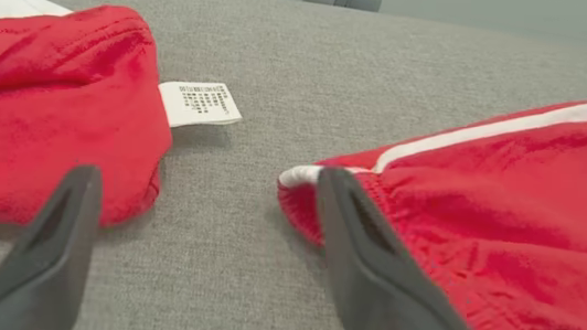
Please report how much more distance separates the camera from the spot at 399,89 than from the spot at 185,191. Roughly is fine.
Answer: 0.09 m
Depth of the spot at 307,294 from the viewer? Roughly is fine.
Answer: 0.20 m
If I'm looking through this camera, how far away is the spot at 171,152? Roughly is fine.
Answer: 0.22 m
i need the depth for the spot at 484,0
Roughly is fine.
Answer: 0.76 m
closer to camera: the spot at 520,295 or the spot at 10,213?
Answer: the spot at 10,213
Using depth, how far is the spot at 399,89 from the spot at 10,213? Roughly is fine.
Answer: 0.21 m
